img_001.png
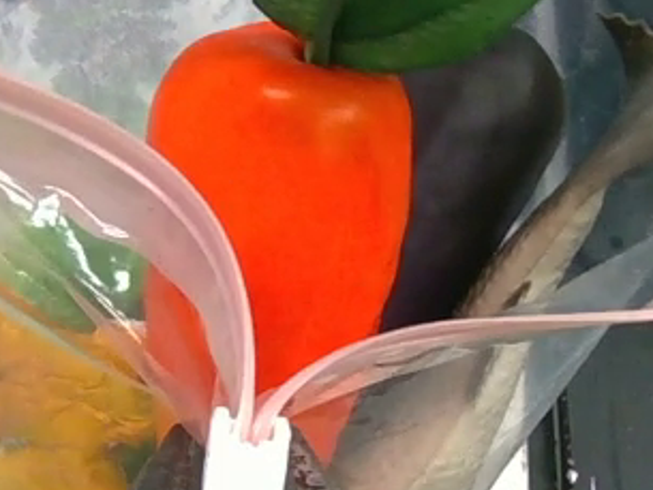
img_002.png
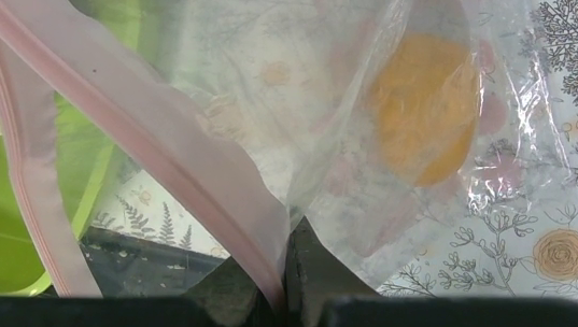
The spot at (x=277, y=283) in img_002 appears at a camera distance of 3 inches.
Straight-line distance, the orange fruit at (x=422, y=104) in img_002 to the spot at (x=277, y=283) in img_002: 10 inches.
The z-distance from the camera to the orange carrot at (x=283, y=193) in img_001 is 5 inches.
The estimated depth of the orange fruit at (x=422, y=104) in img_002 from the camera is 12 inches.
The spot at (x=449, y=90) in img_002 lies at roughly 12 inches from the camera.
